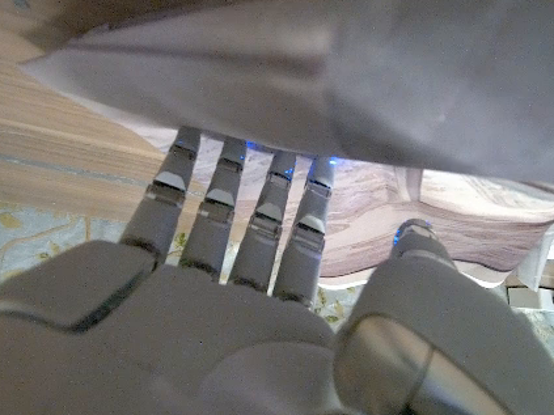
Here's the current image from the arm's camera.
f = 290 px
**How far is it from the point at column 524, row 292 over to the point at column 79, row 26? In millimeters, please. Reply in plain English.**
The actual distance between the point at column 524, row 292 and the point at column 79, row 26 is close to 905 millimeters.

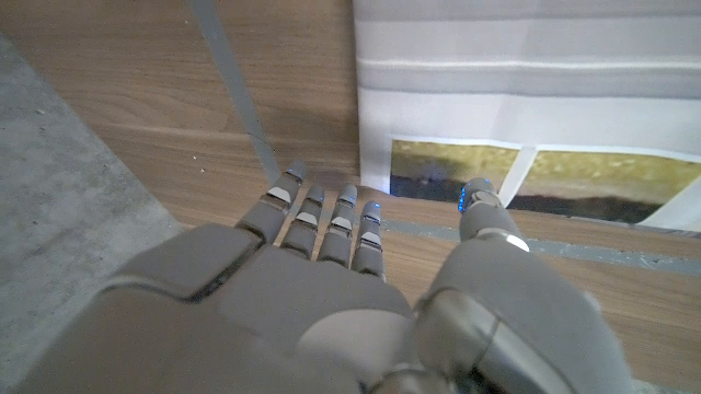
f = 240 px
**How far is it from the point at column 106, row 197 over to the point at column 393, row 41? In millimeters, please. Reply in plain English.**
The actual distance between the point at column 106, row 197 and the point at column 393, row 41 is close to 374 millimeters.

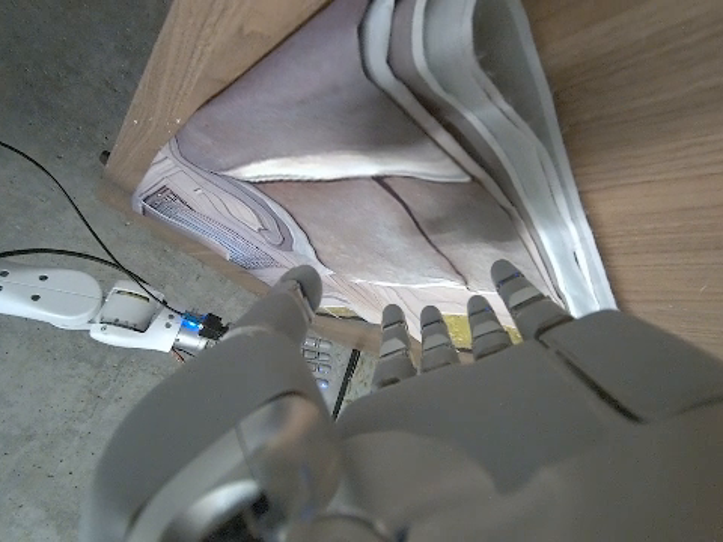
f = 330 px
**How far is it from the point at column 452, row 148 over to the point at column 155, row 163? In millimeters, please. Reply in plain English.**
The actual distance between the point at column 452, row 148 and the point at column 155, row 163 is close to 416 millimeters.

